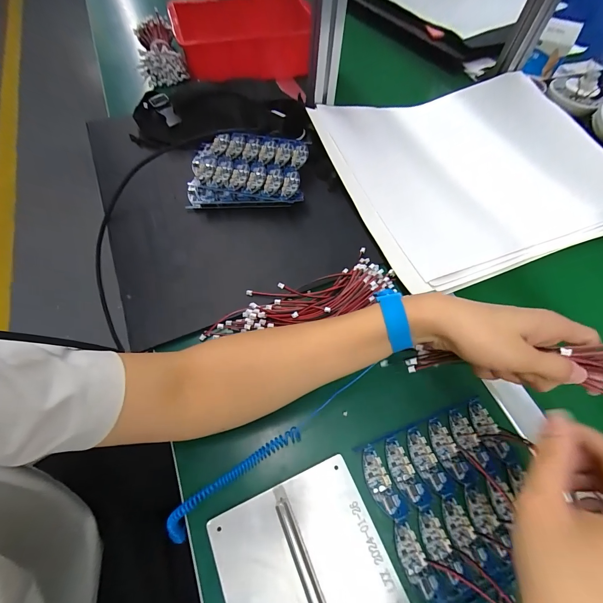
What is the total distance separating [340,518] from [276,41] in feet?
2.710

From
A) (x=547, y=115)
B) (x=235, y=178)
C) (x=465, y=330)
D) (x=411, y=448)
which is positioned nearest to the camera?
(x=465, y=330)

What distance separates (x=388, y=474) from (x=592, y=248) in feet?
1.915

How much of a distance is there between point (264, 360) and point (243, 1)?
0.911 metres

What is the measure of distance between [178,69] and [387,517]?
883 mm

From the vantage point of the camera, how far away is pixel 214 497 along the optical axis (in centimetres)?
30.4

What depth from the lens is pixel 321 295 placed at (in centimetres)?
41.3

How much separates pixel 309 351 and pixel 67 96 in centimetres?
198.2

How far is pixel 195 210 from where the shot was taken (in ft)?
1.621

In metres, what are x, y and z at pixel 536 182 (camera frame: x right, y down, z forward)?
(0.475, -0.240, 0.639)

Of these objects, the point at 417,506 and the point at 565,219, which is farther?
the point at 565,219

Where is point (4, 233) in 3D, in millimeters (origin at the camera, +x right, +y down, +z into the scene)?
(-1623, -371, 1726)

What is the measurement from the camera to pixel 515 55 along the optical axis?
0.648 meters

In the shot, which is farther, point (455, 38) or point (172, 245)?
point (455, 38)

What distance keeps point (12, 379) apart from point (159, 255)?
0.932 feet

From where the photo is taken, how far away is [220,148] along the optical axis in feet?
1.732

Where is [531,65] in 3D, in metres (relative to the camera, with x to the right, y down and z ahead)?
(0.536, -0.549, 0.734)

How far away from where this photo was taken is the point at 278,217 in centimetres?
48.6

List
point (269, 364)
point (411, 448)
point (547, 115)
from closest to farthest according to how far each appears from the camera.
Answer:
1. point (269, 364)
2. point (411, 448)
3. point (547, 115)

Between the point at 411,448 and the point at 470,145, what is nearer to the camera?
the point at 411,448

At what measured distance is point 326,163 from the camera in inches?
21.23

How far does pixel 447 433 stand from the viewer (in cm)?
33.4

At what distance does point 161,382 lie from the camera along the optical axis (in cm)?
27.9
